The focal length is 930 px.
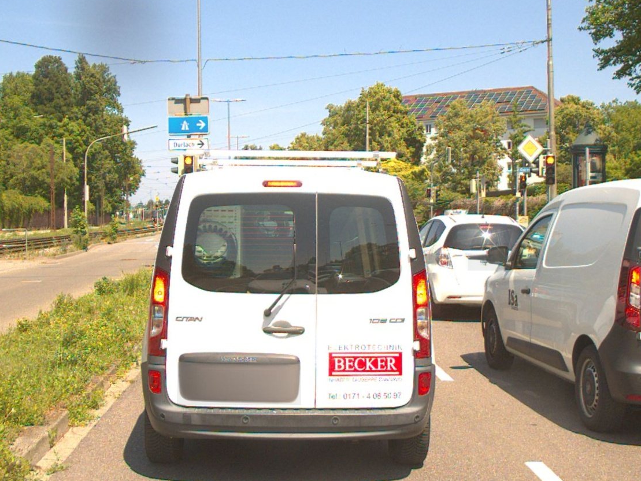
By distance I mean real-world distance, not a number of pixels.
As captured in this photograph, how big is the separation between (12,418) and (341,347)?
234cm

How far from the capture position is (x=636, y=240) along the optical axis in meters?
6.47

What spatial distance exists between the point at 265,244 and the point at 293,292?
1814mm

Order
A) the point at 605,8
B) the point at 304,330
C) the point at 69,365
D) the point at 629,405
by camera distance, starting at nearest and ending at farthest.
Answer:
the point at 304,330 < the point at 629,405 < the point at 69,365 < the point at 605,8

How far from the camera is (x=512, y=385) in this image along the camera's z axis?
8648 millimetres

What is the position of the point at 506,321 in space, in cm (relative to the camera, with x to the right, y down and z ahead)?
(184, 76, 933)

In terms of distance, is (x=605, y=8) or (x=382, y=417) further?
(x=605, y=8)

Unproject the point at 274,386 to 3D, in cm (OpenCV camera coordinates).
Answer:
(-26, 78, 530)

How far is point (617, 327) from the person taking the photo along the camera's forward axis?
6578 mm

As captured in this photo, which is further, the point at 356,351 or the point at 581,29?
the point at 581,29

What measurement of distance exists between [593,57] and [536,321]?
4159cm

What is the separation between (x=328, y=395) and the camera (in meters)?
5.24

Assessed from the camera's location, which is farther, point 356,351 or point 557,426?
point 557,426

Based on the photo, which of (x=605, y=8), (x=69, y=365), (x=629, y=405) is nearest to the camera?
(x=629, y=405)

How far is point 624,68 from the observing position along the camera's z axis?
143 feet

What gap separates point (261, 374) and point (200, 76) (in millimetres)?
24801

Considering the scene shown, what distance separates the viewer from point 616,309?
6.56 m

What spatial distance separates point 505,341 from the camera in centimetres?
936

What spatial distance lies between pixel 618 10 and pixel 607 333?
37763mm

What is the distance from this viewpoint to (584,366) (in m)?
7.20

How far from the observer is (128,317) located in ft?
36.9

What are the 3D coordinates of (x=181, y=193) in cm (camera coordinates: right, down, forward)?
(-78, -25, 526)

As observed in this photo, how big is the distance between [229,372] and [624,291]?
2896 mm
